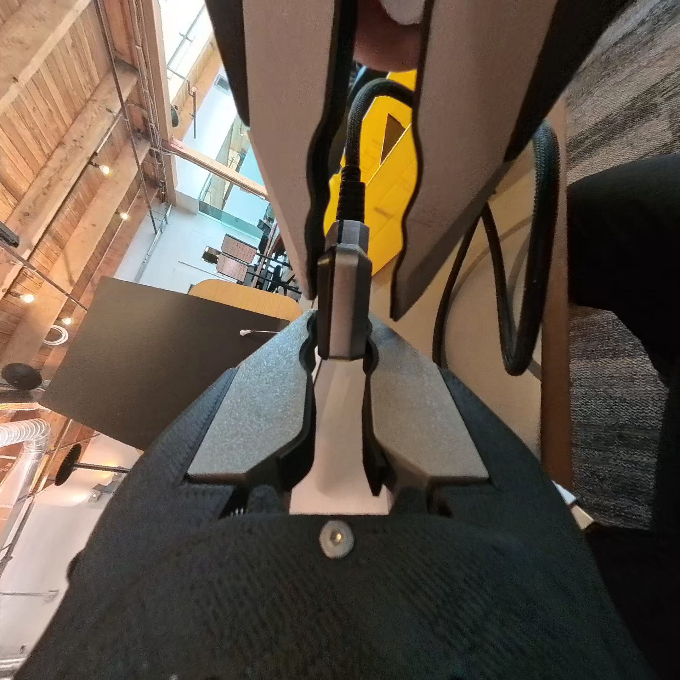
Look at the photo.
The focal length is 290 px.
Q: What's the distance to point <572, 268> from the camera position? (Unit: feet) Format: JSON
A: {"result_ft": 1.1}
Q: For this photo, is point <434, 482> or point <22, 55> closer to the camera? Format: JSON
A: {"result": "point <434, 482>"}
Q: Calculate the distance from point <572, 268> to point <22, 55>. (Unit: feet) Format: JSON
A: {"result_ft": 14.7}
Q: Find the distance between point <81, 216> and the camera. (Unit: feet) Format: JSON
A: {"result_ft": 14.8}
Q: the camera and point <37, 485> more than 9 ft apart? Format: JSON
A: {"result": true}
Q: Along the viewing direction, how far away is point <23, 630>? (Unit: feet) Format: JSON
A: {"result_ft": 15.1}
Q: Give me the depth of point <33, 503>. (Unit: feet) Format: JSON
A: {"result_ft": 16.2}
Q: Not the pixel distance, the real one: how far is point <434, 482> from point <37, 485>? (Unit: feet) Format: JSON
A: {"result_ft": 25.0}
